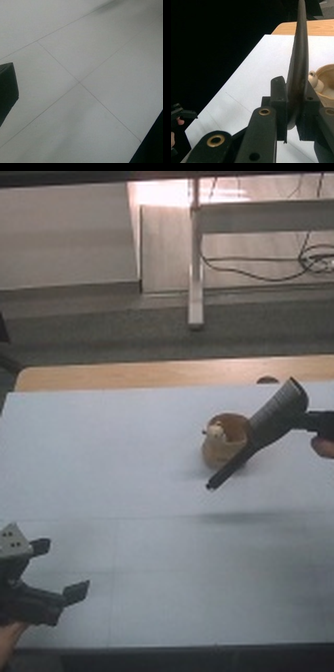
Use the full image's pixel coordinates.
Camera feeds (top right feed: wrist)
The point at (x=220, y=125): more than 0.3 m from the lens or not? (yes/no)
Yes
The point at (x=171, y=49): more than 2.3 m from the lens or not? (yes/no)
No
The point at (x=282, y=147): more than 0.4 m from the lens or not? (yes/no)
No
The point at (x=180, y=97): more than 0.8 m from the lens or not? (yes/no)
Yes
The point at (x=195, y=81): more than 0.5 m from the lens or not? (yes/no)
Yes
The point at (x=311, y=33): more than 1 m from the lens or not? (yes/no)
No
